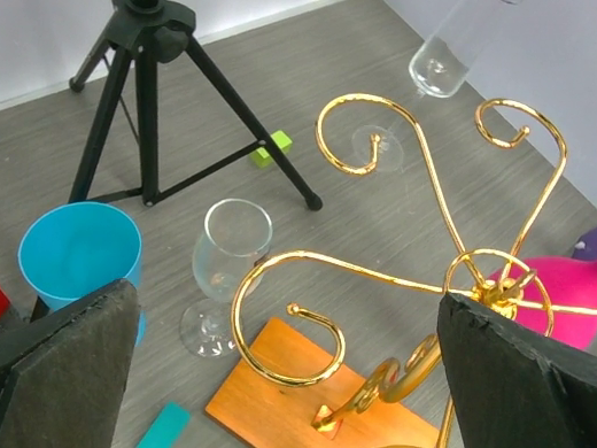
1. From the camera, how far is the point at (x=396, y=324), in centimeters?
57.9 cm
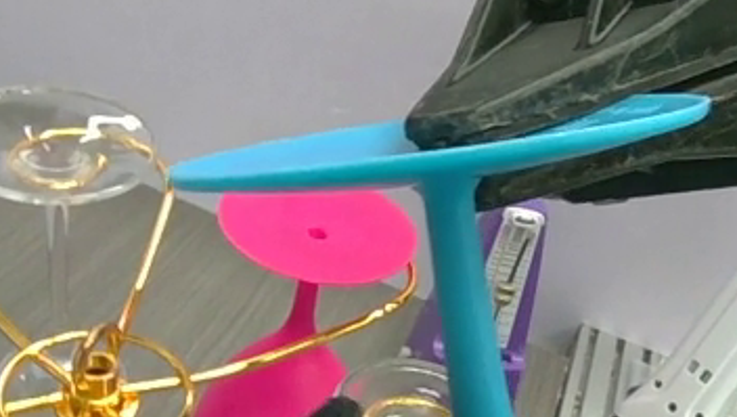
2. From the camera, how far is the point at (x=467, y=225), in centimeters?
12.9 cm
